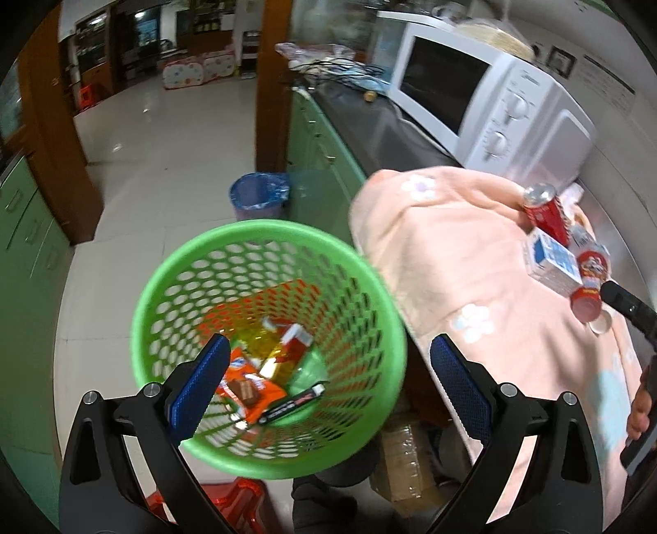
estimated 3D distance, the green perforated basket at x=263, y=333 to the white microwave at x=485, y=99 ... 515 millimeters
depth at the green perforated basket at x=263, y=333 ... 379 millimeters
depth reading for the green cupboard fronts at x=316, y=164 ... 632 millimeters
the peach cloth at x=452, y=255 observed depth ... 259 millimeters
the tiled floor at x=164, y=164 to point x=395, y=235 straight line ... 1815 millimeters
the blue-lined bin at x=259, y=197 to the peach cloth at x=452, y=255 dist ... 1044 millimeters
sensor-to-blue-lined bin at x=259, y=197 distance ... 1136 millimeters
the black stick-shaped packet at x=294, y=405 distance from the green cupboard fronts at x=316, y=164 ... 560 millimeters
